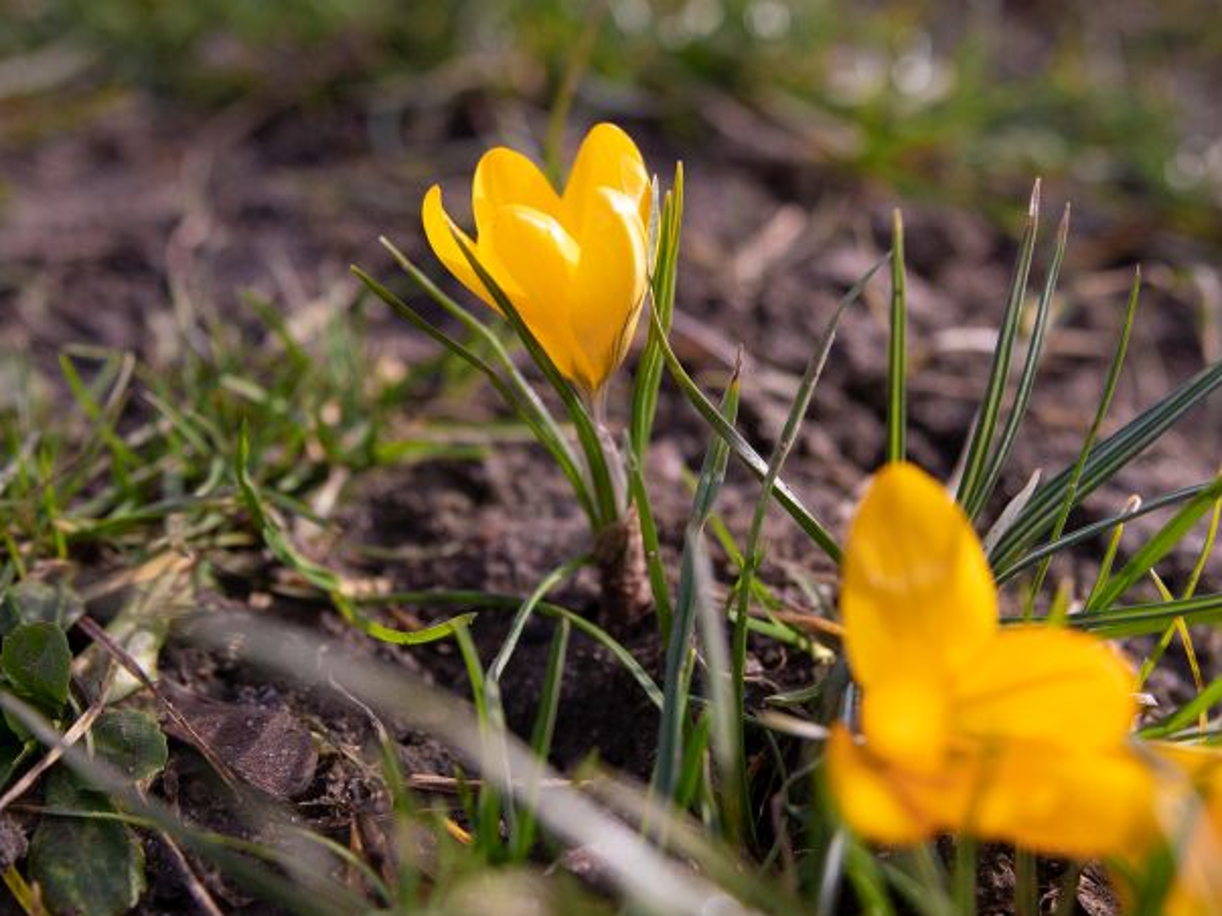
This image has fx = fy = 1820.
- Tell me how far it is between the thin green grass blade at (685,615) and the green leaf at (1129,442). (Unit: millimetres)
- around 67 mm
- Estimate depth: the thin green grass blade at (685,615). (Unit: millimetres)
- around 234 mm
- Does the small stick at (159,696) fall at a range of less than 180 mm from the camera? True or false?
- false
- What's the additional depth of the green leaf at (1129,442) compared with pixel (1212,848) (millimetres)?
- around 51 mm
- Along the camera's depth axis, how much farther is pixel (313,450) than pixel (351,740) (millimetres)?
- around 51 mm
